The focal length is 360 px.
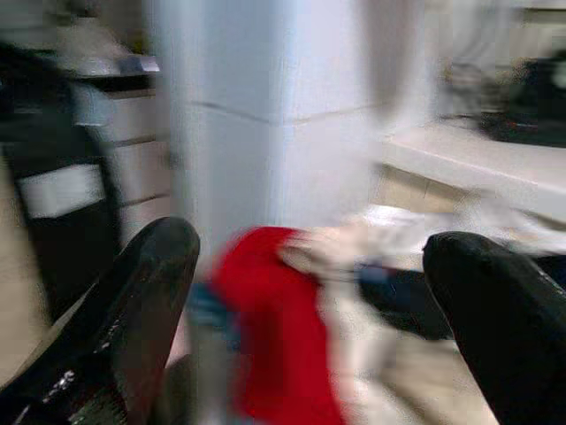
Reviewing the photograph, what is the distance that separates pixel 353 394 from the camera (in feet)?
0.660

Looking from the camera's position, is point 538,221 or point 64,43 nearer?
point 538,221

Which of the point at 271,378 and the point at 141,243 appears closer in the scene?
the point at 141,243

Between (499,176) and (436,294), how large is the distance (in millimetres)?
395

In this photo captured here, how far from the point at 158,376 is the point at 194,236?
3.6 centimetres

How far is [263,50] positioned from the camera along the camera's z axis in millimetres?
314

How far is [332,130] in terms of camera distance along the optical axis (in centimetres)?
38.1

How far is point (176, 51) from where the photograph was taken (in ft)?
1.252

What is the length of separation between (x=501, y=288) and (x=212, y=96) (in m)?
0.348

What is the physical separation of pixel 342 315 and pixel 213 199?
9.51 inches

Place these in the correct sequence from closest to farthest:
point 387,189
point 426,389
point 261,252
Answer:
1. point 426,389
2. point 261,252
3. point 387,189

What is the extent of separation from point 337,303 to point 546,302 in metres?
0.173

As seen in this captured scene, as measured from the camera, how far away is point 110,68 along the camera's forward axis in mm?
988

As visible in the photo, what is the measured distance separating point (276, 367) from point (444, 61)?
525mm

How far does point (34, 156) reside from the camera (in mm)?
346

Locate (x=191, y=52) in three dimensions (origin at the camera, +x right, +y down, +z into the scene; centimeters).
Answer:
(-9.6, -16.1, 36.9)

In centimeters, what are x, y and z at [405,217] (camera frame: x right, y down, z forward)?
(12.5, 1.0, 36.8)

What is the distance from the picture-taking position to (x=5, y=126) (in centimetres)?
32.5

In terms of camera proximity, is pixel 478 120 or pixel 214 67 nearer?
pixel 214 67

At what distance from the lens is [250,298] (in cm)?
26.2

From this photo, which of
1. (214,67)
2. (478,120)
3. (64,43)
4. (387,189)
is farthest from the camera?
(64,43)

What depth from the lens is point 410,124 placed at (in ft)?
1.756

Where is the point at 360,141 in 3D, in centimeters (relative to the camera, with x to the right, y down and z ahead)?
(9.3, -8.2, 43.9)
